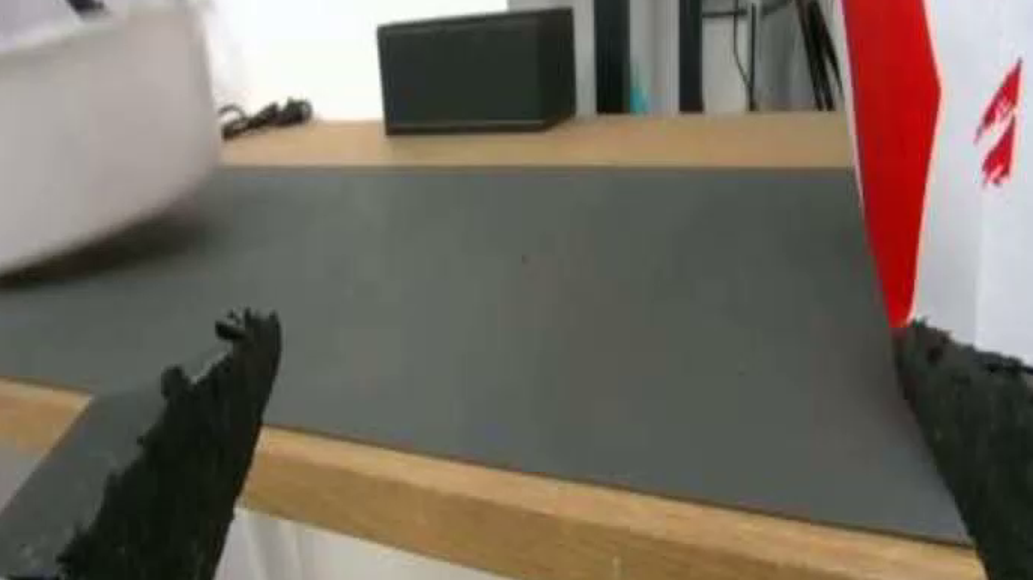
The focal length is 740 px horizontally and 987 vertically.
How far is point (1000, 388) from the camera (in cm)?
10.0
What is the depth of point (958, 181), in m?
0.207
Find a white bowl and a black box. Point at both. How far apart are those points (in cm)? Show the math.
White bowl: at (18, 154), depth ~ 43.1 cm
Black box: at (493, 71), depth ~ 80.9 cm
Offset across the image ~ 29.8 cm
Depth offset = 80.9 - 43.1 = 37.8 cm
Distance = sqrt(offset across the image**2 + depth offset**2) = sqrt(29.8**2 + 37.8**2) = 48.1 cm
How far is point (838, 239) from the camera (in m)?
0.434
